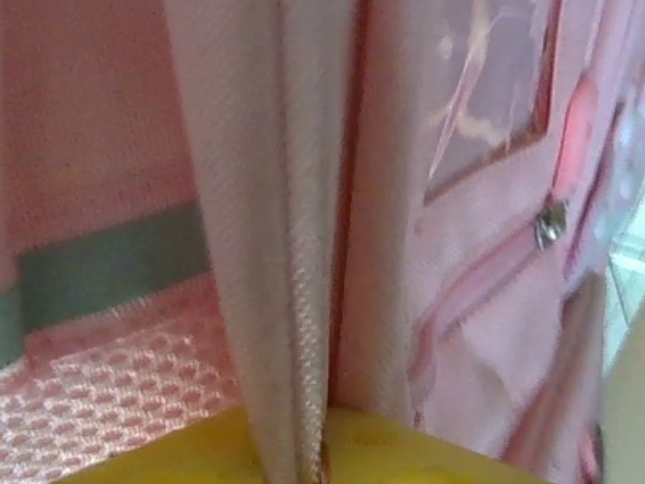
Operator: What's the depth to the point at [137, 422] in cm? Round it.
Robot: 11 cm.
Operator: How far does the point at [140, 392] lie from the point of view of this shot in cm? Round it.
Robot: 11 cm.
Operator: Am I right that the point at [50, 400] is closer to the camera than the point at [273, 459], or not?
Robot: Nope.
Operator: What's the depth to the point at [448, 472] in cm? Round it.
Robot: 8 cm.
Operator: Give the 3D distance separating the point at [50, 400] and the point at [273, 459]. Give it in cm. Round it.
Robot: 5 cm.
